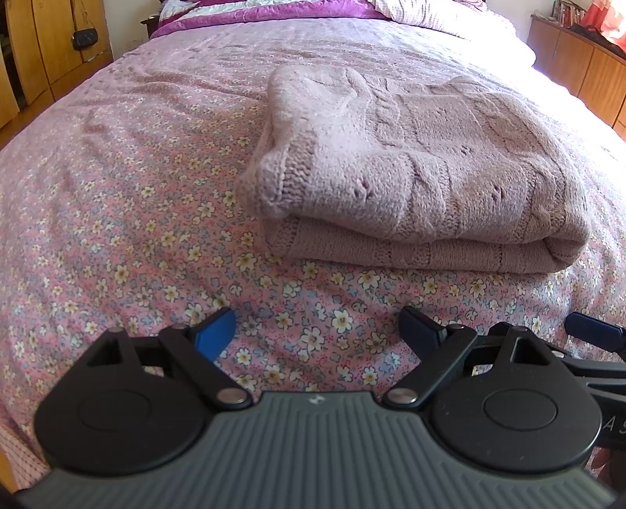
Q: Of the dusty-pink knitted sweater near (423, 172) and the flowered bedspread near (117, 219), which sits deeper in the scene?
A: The flowered bedspread.
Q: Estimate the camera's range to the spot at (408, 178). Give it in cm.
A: 12.1 centimeters.
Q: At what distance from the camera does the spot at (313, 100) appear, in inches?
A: 6.2 inches.
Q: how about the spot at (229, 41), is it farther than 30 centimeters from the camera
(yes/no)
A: Yes.
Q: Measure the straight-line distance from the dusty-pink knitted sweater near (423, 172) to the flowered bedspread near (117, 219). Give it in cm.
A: 19.9 centimeters.
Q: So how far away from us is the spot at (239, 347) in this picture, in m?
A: 0.127 meters.
